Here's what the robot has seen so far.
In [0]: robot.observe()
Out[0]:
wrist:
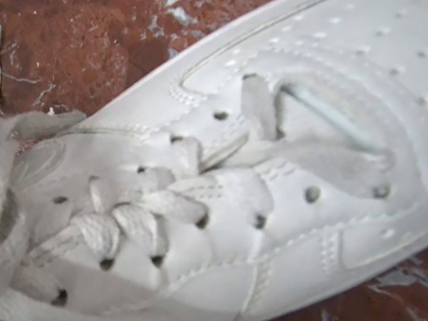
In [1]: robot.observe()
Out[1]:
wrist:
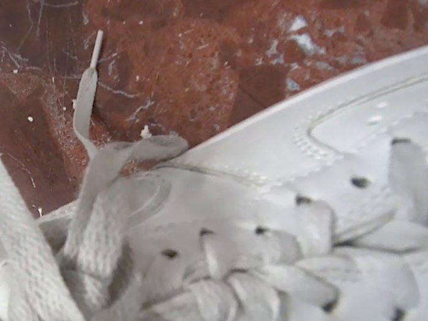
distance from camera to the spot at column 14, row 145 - 20.7 cm
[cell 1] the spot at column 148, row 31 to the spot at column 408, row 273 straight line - 15.8 cm
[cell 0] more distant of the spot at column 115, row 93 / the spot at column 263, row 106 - the spot at column 115, row 93
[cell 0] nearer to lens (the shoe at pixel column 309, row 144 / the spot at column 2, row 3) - the shoe at pixel column 309, row 144
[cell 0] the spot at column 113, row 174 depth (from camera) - 10.8 cm
